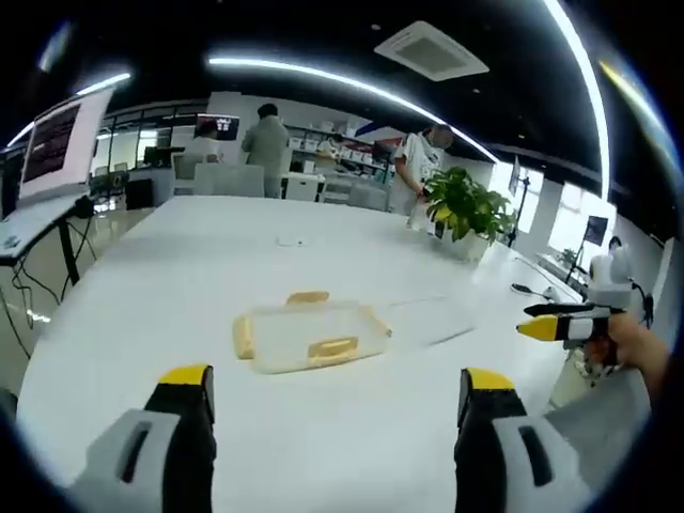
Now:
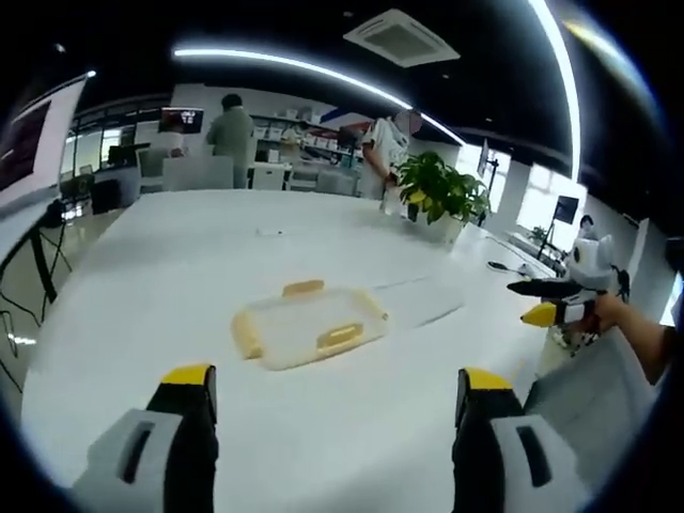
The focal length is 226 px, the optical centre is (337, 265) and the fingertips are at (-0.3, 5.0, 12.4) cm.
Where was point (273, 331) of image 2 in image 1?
[267, 335]
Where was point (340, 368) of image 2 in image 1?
[335, 379]
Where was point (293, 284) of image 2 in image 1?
[298, 293]
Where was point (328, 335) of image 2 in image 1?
[320, 345]
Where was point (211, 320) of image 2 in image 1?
[214, 320]
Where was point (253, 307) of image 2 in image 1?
[256, 312]
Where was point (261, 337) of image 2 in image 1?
[255, 340]
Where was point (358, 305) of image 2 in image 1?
[362, 319]
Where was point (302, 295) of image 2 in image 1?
[306, 305]
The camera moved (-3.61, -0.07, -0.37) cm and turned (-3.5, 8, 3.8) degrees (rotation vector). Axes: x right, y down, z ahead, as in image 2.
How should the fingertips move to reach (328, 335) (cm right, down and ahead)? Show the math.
In image 1: (320, 345)
Lens distortion: small
Corrected for the turn = (320, 345) rotated by (3.5, -8, -3.8) degrees = (293, 333)
Disparity in x = 293 − 328 = -35 px
Pixels from centre = 293 − 337 = -44 px
Depth = (focal length × move right − pixels from centre × move ahead) / disparity = (226 × (-3.61) − (-44) × (-0.37)) / (-35) = (-815.86 − 16.28) / (-35) = -832.14 / (-35) = 23.8 cm
Right of the camera ≈ -1.0 cm
Down from the camera ≈ 7.6 cm
Offset = (right, down, depth) − fingertips = (-1.0, 7.6, 23.8) − (-0.3, 5.0, 12.4) = (-0.7, 2.6, 11.4) cm
Between the fingers? no
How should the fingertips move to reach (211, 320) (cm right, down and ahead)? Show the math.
In image 1: (214, 320)
Lens distortion: large, but it mostly cancels out here
Corrected for the turn = (214, 320) rotated by (3.5, -8, -3.8) degrees = (176, 320)
Disparity in x = 176 − 211 = -35 px
Pixels from centre = 176 − 337 = -161 px
Depth = (focal length × move right − pixels from centre × move ahead) / disparity = (226 × (-3.61) − (-161) × (-0.37)) / (-35) = (-815.86 − 59.57) / (-35) = -875.43 / (-35) = 25.0 cm
Right of the camera ≈ -16.2 cm
Down from the camera ≈ 7.0 cm
Offset = (right, down, depth) − fingertips = (-16.2, 7.0, 25.0) − (-0.3, 5.0, 12.4) = (-15.9, 2.0, 12.6) cm
Between the fingers? no
